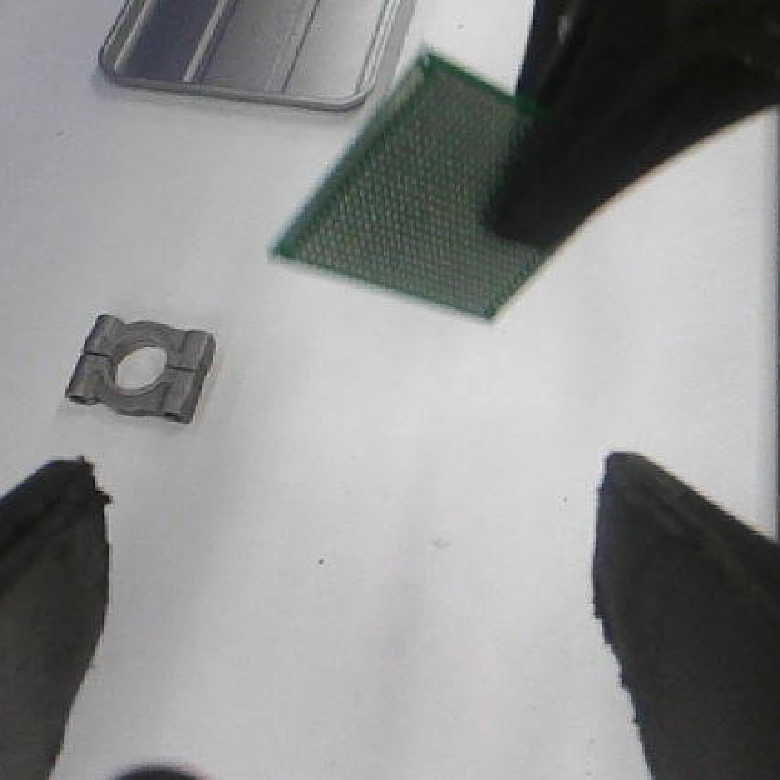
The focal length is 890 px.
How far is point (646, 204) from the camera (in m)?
0.386
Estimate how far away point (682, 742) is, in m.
0.093
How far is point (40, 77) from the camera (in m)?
0.466
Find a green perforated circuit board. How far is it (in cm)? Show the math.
Pixel: (395, 219)
Edges: (383, 286), (523, 102)
Span in the image = sqrt((523 - 383)^2 + (286 - 102)^2) = 231 px
Physical span ≈ 5.5 cm
Distance from the camera = focal length * physical span / span in the image = 890 * 5.5 / 231 = 21.2 cm
